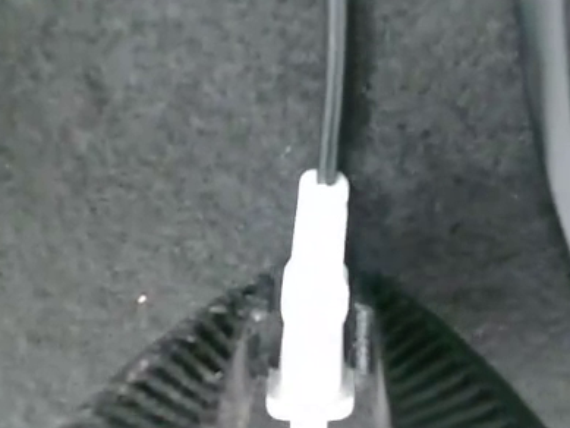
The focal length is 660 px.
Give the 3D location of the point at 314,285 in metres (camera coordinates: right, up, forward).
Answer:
(0.005, -0.012, 0.109)

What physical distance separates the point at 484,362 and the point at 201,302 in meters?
0.057

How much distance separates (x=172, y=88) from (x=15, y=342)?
7.6 cm

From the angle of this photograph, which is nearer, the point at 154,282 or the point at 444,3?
the point at 444,3

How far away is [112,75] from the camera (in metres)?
0.105

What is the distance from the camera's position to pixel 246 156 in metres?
0.110

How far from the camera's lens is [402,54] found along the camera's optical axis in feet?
0.313

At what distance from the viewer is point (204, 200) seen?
11.7 centimetres

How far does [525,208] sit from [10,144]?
8.7 cm

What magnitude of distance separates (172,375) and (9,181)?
47 millimetres

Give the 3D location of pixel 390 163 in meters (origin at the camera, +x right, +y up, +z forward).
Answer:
(0.017, 0.008, 0.107)

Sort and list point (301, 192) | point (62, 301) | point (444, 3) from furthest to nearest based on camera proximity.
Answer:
point (62, 301) → point (301, 192) → point (444, 3)

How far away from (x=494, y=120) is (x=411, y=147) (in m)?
0.013

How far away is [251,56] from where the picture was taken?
9.9 cm

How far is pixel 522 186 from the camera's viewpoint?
0.345 feet

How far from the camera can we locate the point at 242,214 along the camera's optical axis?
0.118m

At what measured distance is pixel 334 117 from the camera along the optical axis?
0.335ft

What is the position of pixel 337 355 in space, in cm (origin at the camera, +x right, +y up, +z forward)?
(0.9, -2.4, 11.5)

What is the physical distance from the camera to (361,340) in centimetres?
11.6

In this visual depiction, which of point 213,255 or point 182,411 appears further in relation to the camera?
point 213,255

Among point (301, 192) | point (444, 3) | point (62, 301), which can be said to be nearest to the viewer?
point (444, 3)
